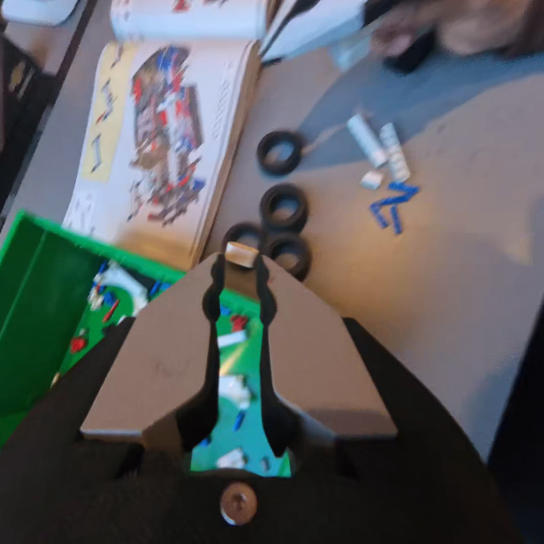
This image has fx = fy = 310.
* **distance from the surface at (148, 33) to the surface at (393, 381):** 45.0cm.
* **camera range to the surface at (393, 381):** 7.7cm.
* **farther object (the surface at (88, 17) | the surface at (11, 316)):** The surface at (88, 17).
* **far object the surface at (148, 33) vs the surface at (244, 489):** The surface at (148, 33).
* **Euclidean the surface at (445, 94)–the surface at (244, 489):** 34.6cm.
